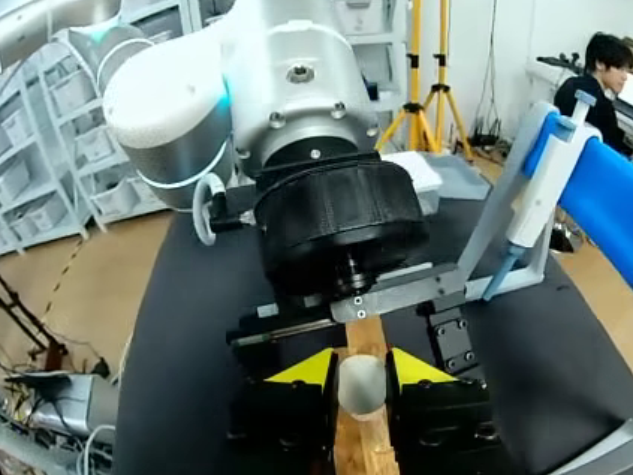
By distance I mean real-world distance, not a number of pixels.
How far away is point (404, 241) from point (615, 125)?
1.553 metres

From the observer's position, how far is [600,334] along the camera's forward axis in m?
0.287

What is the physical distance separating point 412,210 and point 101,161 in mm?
2357

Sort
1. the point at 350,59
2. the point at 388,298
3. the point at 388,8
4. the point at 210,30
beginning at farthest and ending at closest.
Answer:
the point at 388,8 → the point at 210,30 → the point at 350,59 → the point at 388,298

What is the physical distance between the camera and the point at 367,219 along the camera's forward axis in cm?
9.8

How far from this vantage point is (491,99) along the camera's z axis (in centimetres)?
216.4

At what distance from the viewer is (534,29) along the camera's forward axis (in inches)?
67.60

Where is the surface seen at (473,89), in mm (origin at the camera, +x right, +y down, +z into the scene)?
(1223, -1209, 2111)

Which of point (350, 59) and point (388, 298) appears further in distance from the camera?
point (350, 59)

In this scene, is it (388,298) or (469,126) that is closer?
(388,298)

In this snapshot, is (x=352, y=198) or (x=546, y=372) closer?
(x=352, y=198)

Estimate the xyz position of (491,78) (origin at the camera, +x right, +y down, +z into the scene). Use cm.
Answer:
(136.6, -130.3, 203.0)

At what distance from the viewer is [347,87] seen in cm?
17.0

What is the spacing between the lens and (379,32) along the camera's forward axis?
1448 millimetres

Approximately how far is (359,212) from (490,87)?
2.714 metres

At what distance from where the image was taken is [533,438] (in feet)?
0.751

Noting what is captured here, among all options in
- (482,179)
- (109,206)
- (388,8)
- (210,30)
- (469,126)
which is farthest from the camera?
(469,126)

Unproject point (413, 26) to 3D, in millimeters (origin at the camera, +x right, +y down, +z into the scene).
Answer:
(456, -1089, 1301)

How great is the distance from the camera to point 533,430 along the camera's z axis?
9.25 inches

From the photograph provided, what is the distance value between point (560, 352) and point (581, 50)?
317.8 cm

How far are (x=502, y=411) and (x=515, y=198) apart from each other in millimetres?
236

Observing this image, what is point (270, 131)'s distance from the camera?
16.9cm

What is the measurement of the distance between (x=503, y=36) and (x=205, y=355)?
2761 mm
